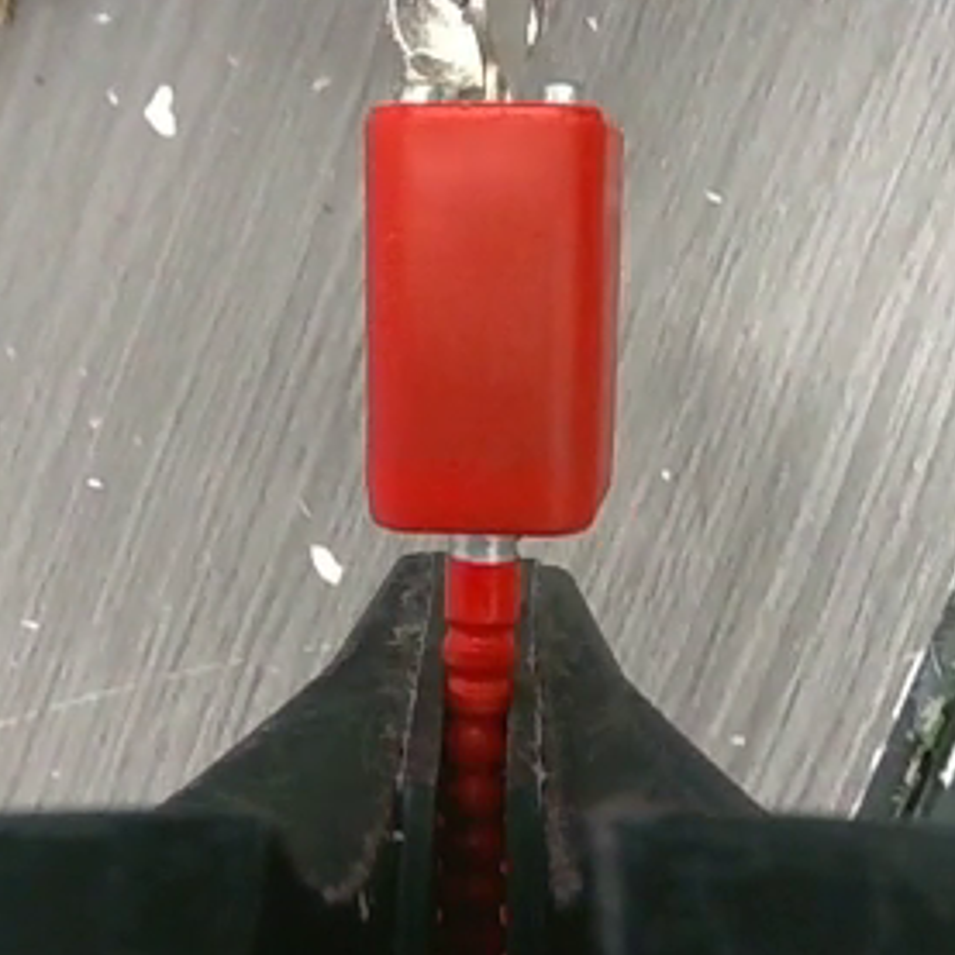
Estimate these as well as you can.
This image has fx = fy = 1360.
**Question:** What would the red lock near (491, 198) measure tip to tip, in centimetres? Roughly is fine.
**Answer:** About 3 centimeters.

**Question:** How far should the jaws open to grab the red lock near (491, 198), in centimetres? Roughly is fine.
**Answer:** About 2 centimeters.

